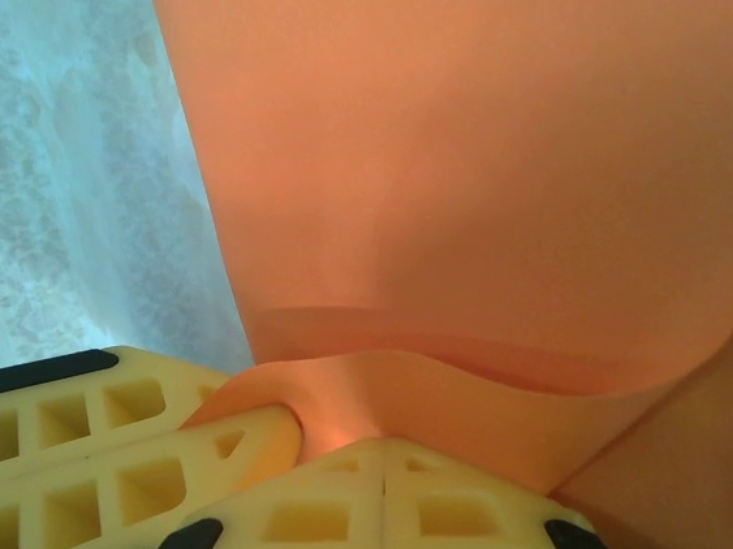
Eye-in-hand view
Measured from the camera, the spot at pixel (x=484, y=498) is 0.069 meters away.
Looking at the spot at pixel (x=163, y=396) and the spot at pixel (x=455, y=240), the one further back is the spot at pixel (x=163, y=396).
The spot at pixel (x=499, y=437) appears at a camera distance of 0.071 meters.
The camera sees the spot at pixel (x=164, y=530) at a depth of 0.081 meters.
